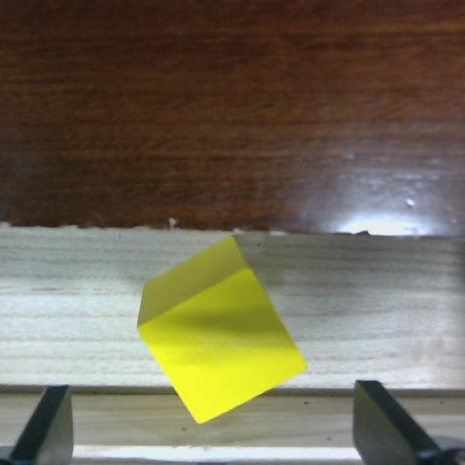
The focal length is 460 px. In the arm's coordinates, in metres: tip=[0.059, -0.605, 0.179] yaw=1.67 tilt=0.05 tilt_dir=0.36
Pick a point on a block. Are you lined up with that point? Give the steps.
Block: pixel (221, 340)
Going straight down, the gripper lands at: (205, 366)
Offset right in the picture ~ 0.006 m
Offset up in the picture ~ 0.010 m
Picture right, in the arm's axes = (cos(yaw), sin(yaw)) = (cos(1.67), sin(1.67)) = (-0.099, 0.995)
Picture up, in the arm's axes = (-sin(yaw), cos(yaw)) = (-0.995, -0.099)
Move = offset right * picture right + offset up * picture up = 0.006 * (-0.099, 0.995) + 0.010 * (-0.995, -0.099) = (-0.011, 0.005) m
Goal = tip + move = (0.059, -0.605) + (-0.011, 0.005) = (0.048, -0.600) m
Distance to move = sqrt((-0.011)**2 + 0.005**2) = 0.012 m
Lined up (within 0.02 m)? 0.012 < 0.02, so yes
